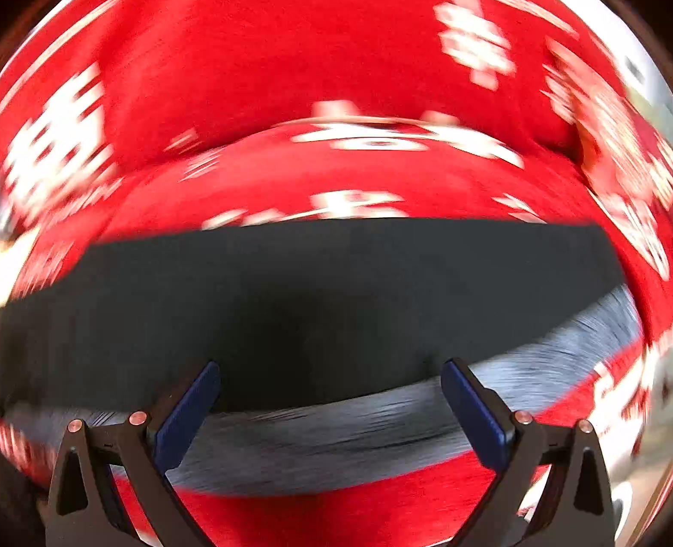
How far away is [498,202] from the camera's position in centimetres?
25.8

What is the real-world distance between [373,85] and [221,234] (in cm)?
34.2

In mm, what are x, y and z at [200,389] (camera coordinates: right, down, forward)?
(-55, 46, 88)

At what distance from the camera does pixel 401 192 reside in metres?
0.257

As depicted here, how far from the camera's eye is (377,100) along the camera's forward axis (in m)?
0.359

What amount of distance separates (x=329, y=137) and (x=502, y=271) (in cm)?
31.9

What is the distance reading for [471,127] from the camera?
405mm

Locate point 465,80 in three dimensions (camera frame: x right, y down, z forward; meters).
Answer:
(0.229, -0.343, 0.332)

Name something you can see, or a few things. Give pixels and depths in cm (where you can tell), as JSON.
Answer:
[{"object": "pants", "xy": [315, 302], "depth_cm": 14.9}, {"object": "cushion", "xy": [337, 174], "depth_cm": 28.6}, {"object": "grey band", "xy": [337, 444]}]

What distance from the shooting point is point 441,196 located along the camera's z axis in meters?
0.254

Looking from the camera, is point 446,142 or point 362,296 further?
point 446,142

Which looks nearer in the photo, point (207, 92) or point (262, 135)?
point (207, 92)

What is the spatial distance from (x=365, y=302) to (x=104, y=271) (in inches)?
8.55

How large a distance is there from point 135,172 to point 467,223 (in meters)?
0.534

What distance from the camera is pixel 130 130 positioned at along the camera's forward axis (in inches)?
11.76

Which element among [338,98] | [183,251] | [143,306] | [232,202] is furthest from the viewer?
[338,98]

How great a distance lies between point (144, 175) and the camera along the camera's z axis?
1.189ft

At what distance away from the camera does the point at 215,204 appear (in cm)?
25.5
